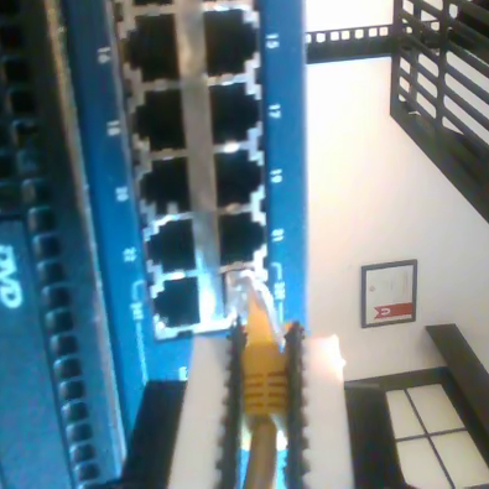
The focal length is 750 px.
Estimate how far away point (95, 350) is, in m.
0.153
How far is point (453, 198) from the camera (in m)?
3.090
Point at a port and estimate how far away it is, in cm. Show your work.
Location: (230, 37)
Edges: (228, 11), (232, 73)
Span in the image = √((232 − 228)² + (73 − 11)²) = 62 px
True span ≈ 1.1 cm
Distance from the camera = focal length × true span ÷ span in the image = 750 × 1.1 ÷ 62 = 13.3 cm
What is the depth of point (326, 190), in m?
2.961
